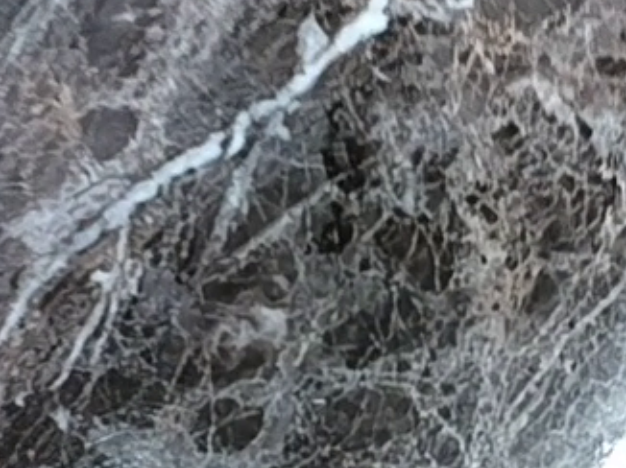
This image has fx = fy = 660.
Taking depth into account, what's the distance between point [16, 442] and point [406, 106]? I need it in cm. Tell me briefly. About 14.0 centimetres.
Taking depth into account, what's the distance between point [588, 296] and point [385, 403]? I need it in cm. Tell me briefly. About 6.1 centimetres.
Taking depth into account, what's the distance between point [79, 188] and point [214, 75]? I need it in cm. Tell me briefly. About 4.7 centimetres.
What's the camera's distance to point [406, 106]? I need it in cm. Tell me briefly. That's 17.1 centimetres.
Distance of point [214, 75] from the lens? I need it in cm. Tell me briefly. 17.4 centimetres.
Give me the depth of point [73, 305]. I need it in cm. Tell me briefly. Approximately 16.9 centimetres.
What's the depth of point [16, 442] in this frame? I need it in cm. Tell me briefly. That's 16.6 centimetres.
